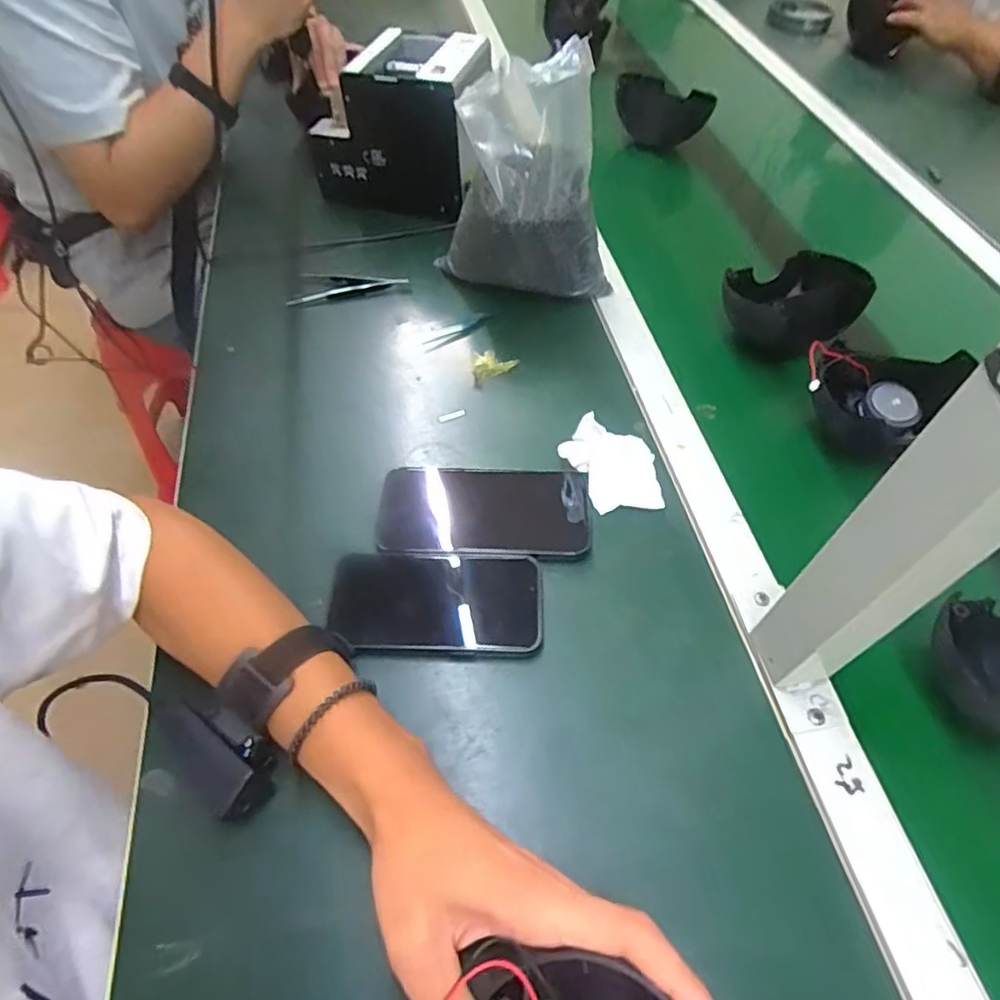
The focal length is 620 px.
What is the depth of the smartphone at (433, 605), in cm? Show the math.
Edge pixels: (328, 603), (543, 608)
Actual size across the line of sight ~ 14.9 cm
Size in the image = sqrt((543 - 328)**2 + (608 - 603)**2) = 215 px
Distance from the camera = focal length * actual size / size in the image = 620 * 14.9 / 215 = 43.0 cm
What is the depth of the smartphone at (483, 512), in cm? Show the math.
Edge pixels: (378, 510), (589, 516)
Actual size across the line of sight ~ 16.3 cm
Size in the image = sqrt((589 - 378)**2 + (516 - 510)**2) = 211 px
Distance from the camera = focal length * actual size / size in the image = 620 * 16.3 / 211 = 47.9 cm
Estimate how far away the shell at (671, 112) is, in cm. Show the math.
Edge pixels: (614, 102), (717, 102)
Actual size across the line of sight ~ 13.9 cm
Size in the image = 717 - 614 = 103 px
Distance from the camera = focal length * actual size / size in the image = 620 * 13.9 / 103 = 83.7 cm
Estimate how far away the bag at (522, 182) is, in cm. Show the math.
Edge pixels: (509, 55), (524, 291)
Actual size across the line of sight ~ 22.1 cm
Size in the image = sqrt((524 - 509)**2 + (291 - 55)**2) = 236 px
Distance from the camera = focal length * actual size / size in the image = 620 * 22.1 / 236 = 58.1 cm
